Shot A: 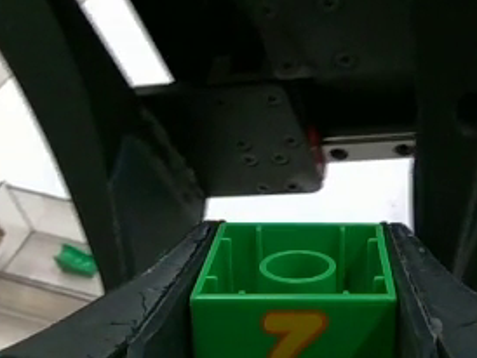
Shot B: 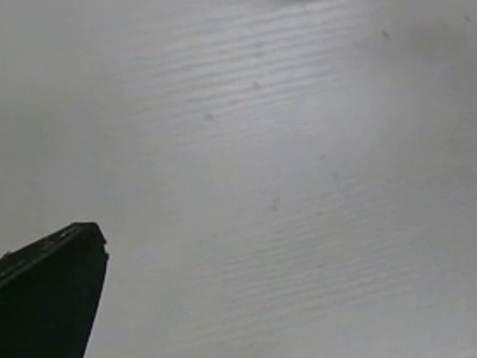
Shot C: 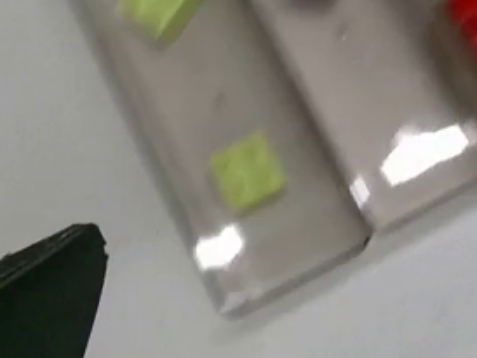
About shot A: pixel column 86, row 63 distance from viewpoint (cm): 16
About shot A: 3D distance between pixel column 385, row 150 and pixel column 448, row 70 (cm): 7
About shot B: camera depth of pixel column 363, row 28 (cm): 30
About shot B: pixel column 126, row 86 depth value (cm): 28
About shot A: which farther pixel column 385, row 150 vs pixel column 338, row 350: pixel column 385, row 150
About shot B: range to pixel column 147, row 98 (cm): 28
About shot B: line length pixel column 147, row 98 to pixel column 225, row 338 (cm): 10
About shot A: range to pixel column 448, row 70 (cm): 14
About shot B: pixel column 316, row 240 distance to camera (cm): 29
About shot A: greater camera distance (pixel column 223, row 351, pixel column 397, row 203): pixel column 397, row 203
